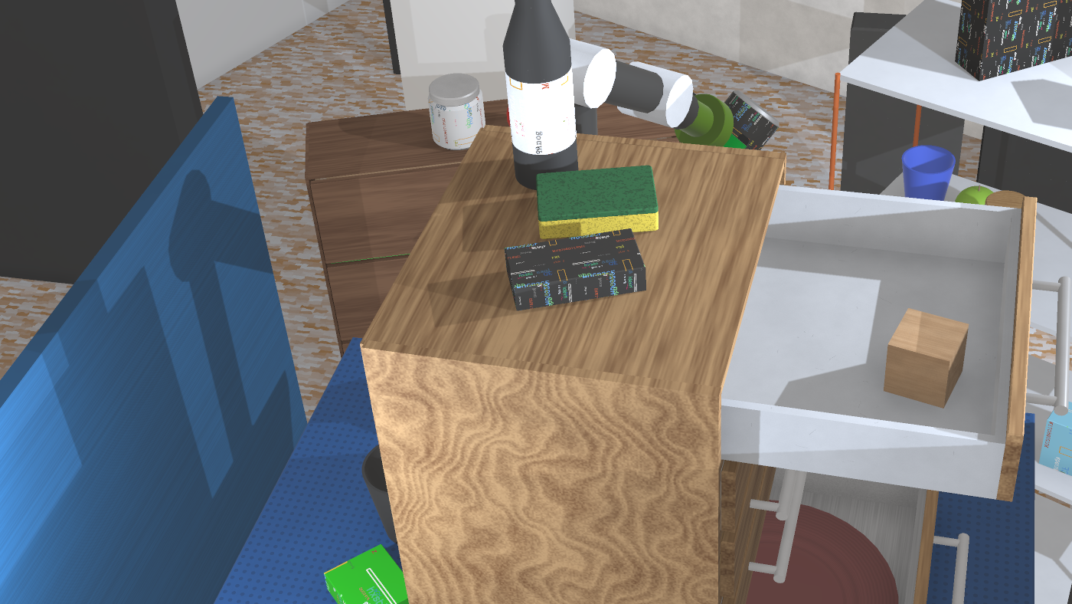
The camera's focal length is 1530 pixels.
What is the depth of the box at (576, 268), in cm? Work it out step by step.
Actual size ~ 11.3 cm
Edge pixels: (509, 279), (642, 258)
Size in the image = sqrt((642 - 509)**2 + (279 - 258)**2) = 135 px
Depth = focal length * actual size / size in the image = 1530 * 11.3 / 135 = 128.1 cm
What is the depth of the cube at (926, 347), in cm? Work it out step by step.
Actual size ~ 7.3 cm
Edge pixels: (913, 399), (936, 315)
Size in the image = sqrt((936 - 913)**2 + (399 - 315)**2) = 87 px
Depth = focal length * actual size / size in the image = 1530 * 7.3 / 87 = 128.4 cm
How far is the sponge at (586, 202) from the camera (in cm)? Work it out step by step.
Actual size ~ 10.5 cm
Edge pixels: (538, 206), (656, 197)
Size in the image = sqrt((656 - 538)**2 + (206 - 197)**2) = 118 px
Depth = focal length * actual size / size in the image = 1530 * 10.5 / 118 = 136.1 cm
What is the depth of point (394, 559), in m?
1.664
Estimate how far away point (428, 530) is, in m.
1.391
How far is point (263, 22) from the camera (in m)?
4.400
